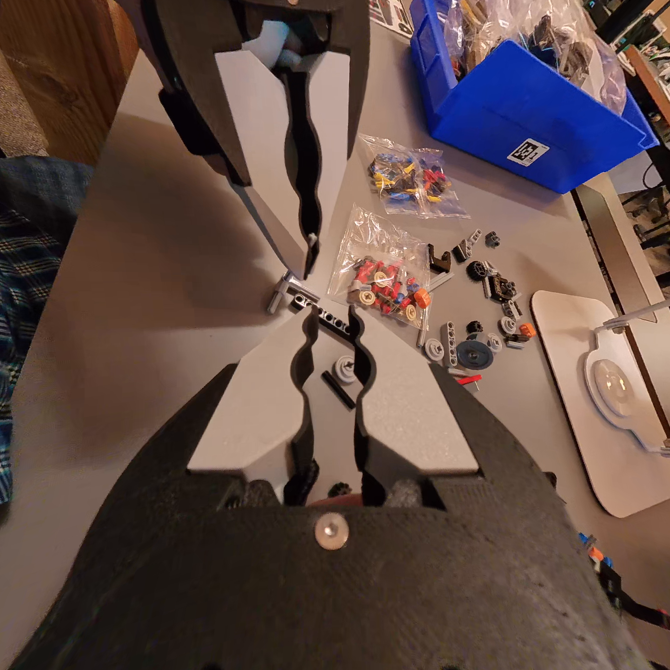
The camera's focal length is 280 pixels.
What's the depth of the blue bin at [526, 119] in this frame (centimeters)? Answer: It's roughly 32.1 cm from the lens.
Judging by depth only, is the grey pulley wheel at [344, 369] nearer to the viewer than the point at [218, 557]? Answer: No.
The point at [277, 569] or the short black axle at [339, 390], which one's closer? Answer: I'd say the point at [277, 569].
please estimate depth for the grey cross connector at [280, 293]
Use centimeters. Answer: Approximately 19.1 cm.
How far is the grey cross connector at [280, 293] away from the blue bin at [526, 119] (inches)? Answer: About 14.1 in, straight-line.
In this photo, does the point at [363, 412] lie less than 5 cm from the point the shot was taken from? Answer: No.
